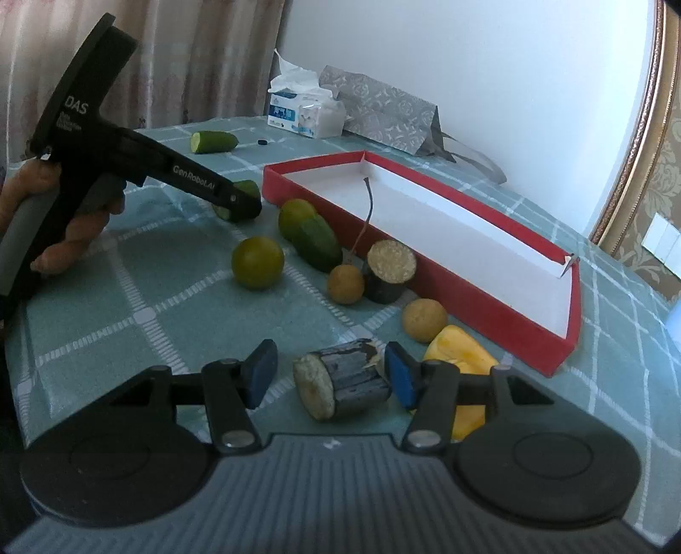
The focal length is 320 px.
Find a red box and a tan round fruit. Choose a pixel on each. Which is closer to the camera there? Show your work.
Red box: at (505, 258), depth ~ 31.8 cm
Tan round fruit: at (424, 318), depth ~ 19.1 cm
Comparison: 19.1 < 31.8
Closer to the camera: tan round fruit
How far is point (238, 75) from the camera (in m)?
1.003
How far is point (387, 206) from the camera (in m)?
0.362
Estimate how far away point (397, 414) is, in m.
0.153
